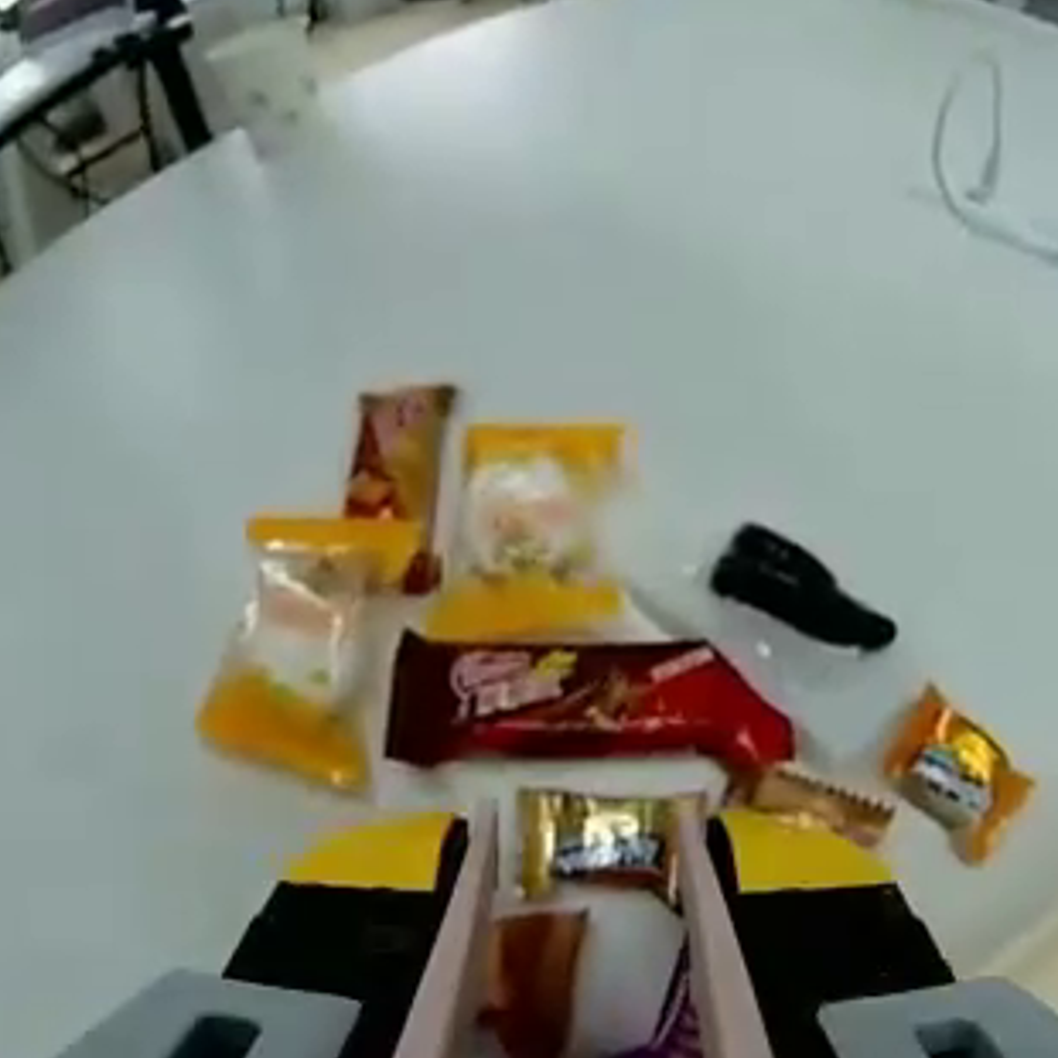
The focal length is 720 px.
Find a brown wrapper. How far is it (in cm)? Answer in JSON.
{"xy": [397, 421], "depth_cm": 22.6}
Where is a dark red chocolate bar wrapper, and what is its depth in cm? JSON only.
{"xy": [612, 697], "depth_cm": 16.3}
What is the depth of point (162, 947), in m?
0.135
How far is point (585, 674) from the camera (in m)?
0.167
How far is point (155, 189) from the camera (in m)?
0.427
